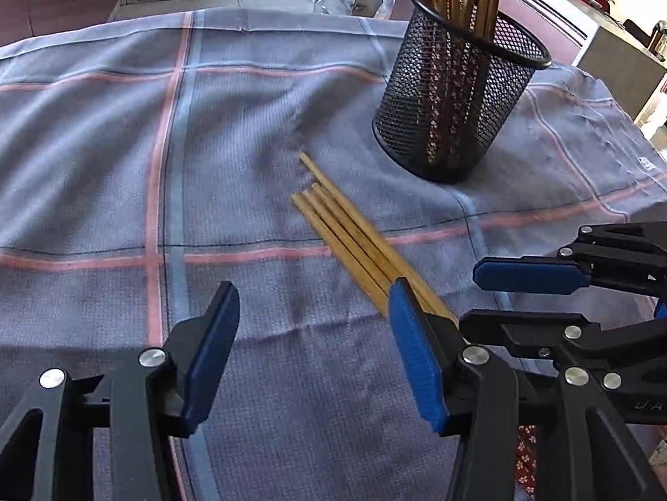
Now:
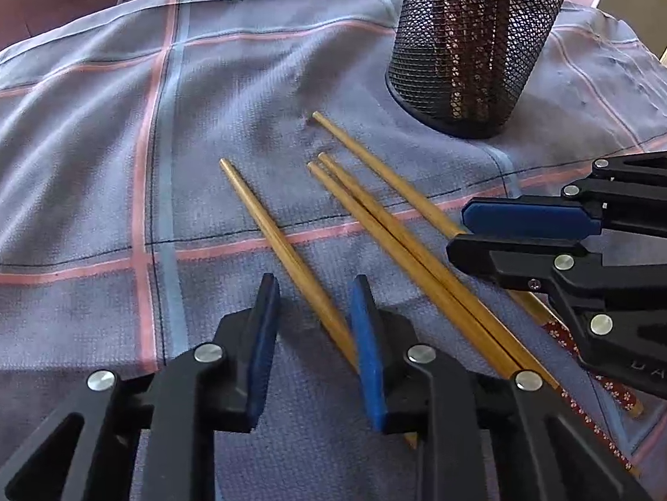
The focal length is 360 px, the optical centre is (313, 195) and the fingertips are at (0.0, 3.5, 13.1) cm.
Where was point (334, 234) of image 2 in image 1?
[320, 253]
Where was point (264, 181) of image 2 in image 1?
[264, 202]
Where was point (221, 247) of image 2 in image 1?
[224, 255]
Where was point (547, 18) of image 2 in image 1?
[519, 84]
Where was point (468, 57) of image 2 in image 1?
[446, 113]
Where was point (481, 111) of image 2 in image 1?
[452, 160]
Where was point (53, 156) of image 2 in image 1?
[69, 156]
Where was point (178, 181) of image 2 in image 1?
[188, 194]
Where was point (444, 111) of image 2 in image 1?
[421, 157]
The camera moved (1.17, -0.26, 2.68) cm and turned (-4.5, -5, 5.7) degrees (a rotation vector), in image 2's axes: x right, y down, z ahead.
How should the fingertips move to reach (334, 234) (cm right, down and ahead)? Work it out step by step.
Same point in image 1: (320, 253)
Lens distortion: small
Corrected for the turn = (320, 253) rotated by (4.5, 5, -5.7) degrees = (356, 222)
Parallax in x = 356 - 334 = 22 px
Pixels from centre = 356 - 313 = 43 px
Depth = (focal length × move right - pixels from centre × move ahead) / parallax = (360 × 1.17 - 43 × 2.68) / 22 = (421.2 - 115.24) / 22 = 305.96 / 22 = 13.9 cm
Right of the camera = (x - centre x) × depth / focal length = (334 - 313) × 13.9 / 360 = 0.8 cm
Down from the camera = (y - centre y) × depth / focal length = (234 - 195) × 13.9 / 360 = 1.5 cm
From the fingertips = (right, down, depth) - fingertips = (0.8, 1.5, 13.9) - (0.0, 3.5, 13.1) = (0.8, -2.0, 0.8) cm
If I closed now, would that point be between the fingertips? maybe
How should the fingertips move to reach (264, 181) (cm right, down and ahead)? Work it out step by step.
Same point in image 1: (264, 202)
Lens distortion: small
Corrected for the turn = (264, 202) rotated by (4.5, 5, -5.7) degrees = (295, 177)
Parallax in x = 295 - 264 = 31 px
Pixels from centre = 295 - 313 = -18 px
Depth = (focal length × move right - pixels from centre × move ahead) / parallax = (360 × 1.17 - (-18) × 2.68) / 31 = (421.2 - (-48.24)) / 31 = 469.44 / 31 = 15.1 cm
Right of the camera = (x - centre x) × depth / focal length = (264 - 313) × 15.1 / 360 = -2.1 cm
Down from the camera = (y - centre y) × depth / focal length = (181 - 195) × 15.1 / 360 = -0.6 cm
From the fingertips = (right, down, depth) - fingertips = (-2.1, -0.6, 15.1) - (0.0, 3.5, 13.1) = (-2.1, -4.1, 2.0) cm
If I closed now, would that point be between the fingertips? no
